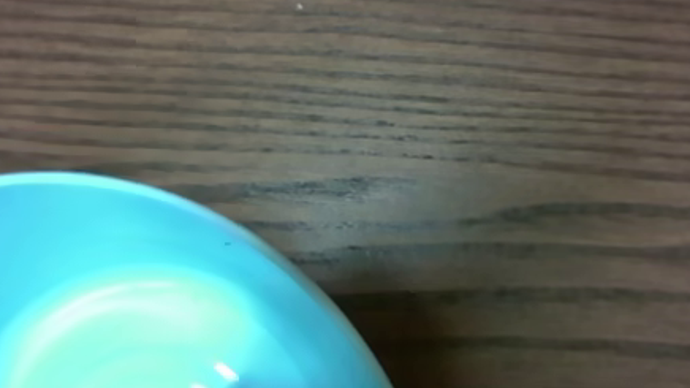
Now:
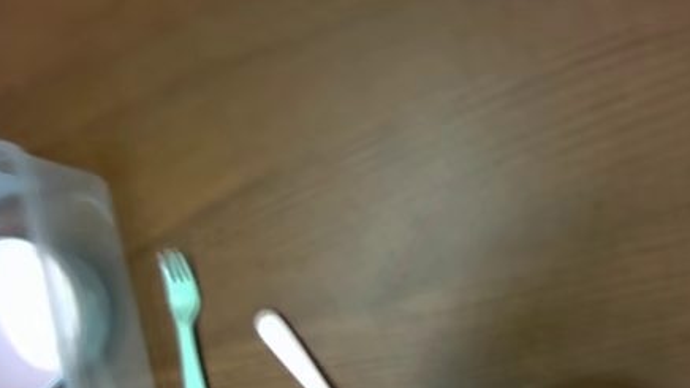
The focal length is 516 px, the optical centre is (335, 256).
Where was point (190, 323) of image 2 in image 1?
out of view
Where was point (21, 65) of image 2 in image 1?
out of view
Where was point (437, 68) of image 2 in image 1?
[543, 83]
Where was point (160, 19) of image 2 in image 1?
out of view
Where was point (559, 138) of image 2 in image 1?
out of view
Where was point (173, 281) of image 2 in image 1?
out of view
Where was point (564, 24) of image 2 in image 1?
out of view
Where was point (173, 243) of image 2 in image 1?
out of view
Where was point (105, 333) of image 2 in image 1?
out of view
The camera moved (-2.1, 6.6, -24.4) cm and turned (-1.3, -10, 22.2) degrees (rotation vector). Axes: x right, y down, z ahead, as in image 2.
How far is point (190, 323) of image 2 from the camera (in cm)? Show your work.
Same point in image 1: out of view, so can't triangulate
Depth by eye ≈ 39.9 cm
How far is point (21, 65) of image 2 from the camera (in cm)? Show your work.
Same point in image 1: out of view, so can't triangulate
Depth by eye ≈ 44.1 cm
